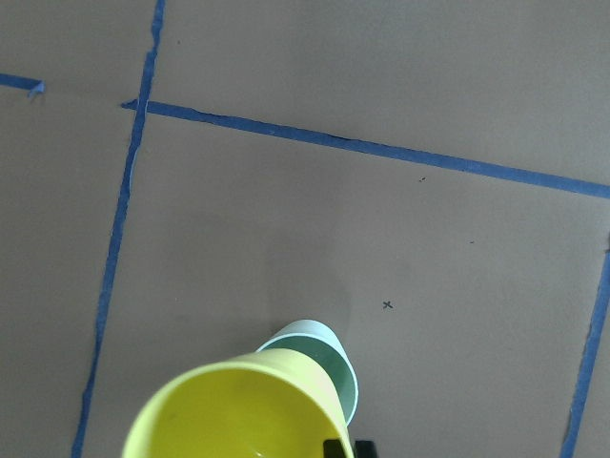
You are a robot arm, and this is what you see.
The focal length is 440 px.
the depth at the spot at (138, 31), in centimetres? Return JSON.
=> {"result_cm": 37.2}
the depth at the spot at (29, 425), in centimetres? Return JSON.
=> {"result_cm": 38.6}
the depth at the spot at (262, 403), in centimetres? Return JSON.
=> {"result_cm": 21.0}
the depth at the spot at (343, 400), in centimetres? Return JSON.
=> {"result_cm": 29.5}
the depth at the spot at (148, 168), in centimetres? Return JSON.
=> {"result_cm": 37.4}
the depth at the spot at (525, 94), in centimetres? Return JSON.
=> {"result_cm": 35.2}
